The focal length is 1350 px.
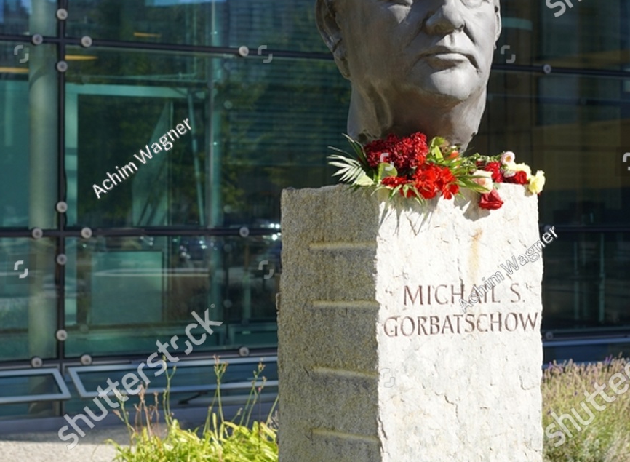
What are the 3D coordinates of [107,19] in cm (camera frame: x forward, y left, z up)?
(1271, 195, 199)

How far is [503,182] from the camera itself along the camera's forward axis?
256 inches

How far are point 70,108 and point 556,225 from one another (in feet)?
17.9

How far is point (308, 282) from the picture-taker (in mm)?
6680

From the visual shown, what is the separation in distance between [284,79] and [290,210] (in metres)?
6.69

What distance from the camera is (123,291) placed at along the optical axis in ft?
41.9

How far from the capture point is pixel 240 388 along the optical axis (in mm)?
13061

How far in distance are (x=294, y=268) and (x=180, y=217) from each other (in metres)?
6.27

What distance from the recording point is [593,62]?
14.9 metres

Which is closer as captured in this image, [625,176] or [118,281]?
[118,281]

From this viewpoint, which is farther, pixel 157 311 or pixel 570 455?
pixel 157 311

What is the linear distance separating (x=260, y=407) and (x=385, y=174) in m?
6.59

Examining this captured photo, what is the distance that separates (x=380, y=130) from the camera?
667 cm

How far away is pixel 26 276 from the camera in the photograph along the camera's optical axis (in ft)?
40.8

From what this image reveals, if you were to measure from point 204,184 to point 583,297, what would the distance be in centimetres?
457

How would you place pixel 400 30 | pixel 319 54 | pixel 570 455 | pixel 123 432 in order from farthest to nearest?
pixel 319 54
pixel 123 432
pixel 570 455
pixel 400 30

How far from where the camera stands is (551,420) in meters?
9.09

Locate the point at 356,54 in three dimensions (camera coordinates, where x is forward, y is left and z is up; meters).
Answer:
(6.62, -0.20, 0.87)

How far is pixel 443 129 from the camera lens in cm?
654

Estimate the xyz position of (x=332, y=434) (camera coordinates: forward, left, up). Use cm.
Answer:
(651, -9, -98)

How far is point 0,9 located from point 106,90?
120cm

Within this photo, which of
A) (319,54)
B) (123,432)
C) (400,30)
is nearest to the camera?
(400,30)

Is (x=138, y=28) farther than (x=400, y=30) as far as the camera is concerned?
Yes
